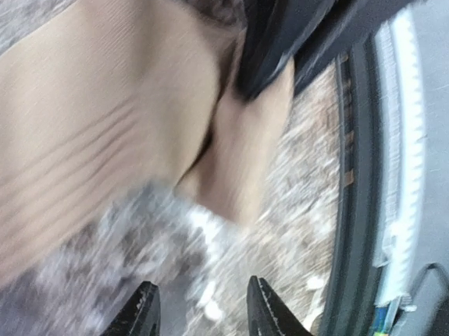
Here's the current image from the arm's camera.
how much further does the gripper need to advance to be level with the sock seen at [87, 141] 0.027 m.
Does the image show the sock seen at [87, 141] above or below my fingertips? Above.
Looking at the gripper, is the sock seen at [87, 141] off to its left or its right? Left.
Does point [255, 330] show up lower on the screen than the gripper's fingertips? Yes.
